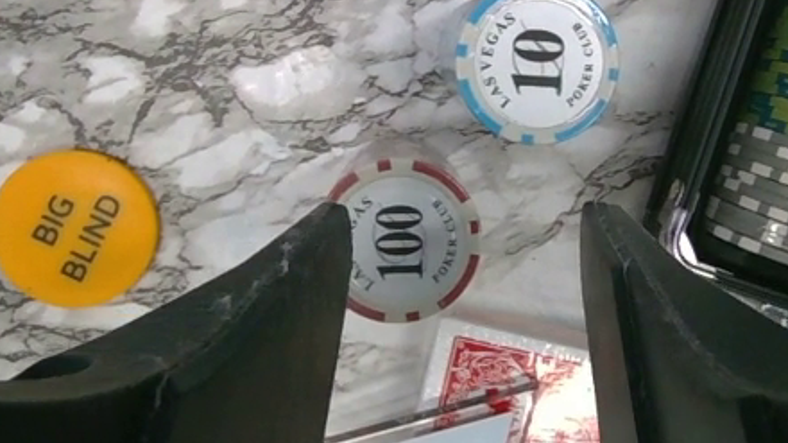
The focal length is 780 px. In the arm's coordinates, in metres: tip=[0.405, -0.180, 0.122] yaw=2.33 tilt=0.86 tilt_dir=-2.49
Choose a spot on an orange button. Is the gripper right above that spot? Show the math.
Orange button: at (74, 228)
Spot straight below the gripper: (453, 197)
Offset right in the image ~ -0.111 m
Offset up in the image ~ -0.016 m
Image right, in the arm's axes = (cos(yaw), sin(yaw)) = (cos(2.33), sin(2.33)) = (-0.688, 0.725)
Image up, in the arm's axes = (-sin(yaw), cos(yaw)) = (-0.725, -0.688)
Move = offset right * image right + offset up * image up = -0.111 * (-0.688, 0.725) + (-0.016) * (-0.725, -0.688) = (0.088, -0.069) m
New position = tip + move = (0.405, -0.180) + (0.088, -0.069) = (0.493, -0.249) m
Length of the move = sqrt(0.088**2 + (-0.069)**2) = 0.112 m
Lined up (within 0.02 m)? 0.112 >= 0.02, so no
